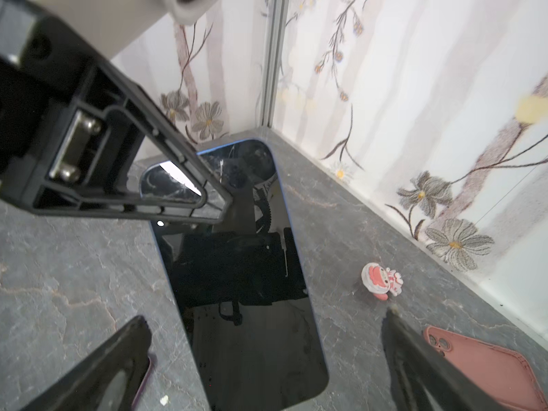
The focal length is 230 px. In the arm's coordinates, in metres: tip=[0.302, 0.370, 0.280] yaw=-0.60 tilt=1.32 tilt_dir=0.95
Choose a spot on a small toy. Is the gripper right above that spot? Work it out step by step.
Small toy: pixel (382, 280)
Spot straight below the gripper: (252, 370)
Offset right in the picture ≈ 0.220 m
Offset up in the picture ≈ 0.162 m
Picture right, in the arm's axes = (cos(yaw), sin(yaw)) = (cos(-0.60), sin(-0.60)) = (0.825, -0.565)
Picture up, in the arm's axes = (-sin(yaw), cos(yaw)) = (0.565, 0.825)
Move = offset right * picture right + offset up * picture up = 0.220 * (0.825, -0.565) + 0.162 * (0.565, 0.825) = (0.273, 0.009) m
Target = tip + move = (0.302, 0.370) + (0.273, 0.009) = (0.575, 0.379) m
Length of the move = sqrt(0.273^2 + 0.009^2) = 0.273 m
Lined up (within 0.02 m)? 0.273 >= 0.02, so no
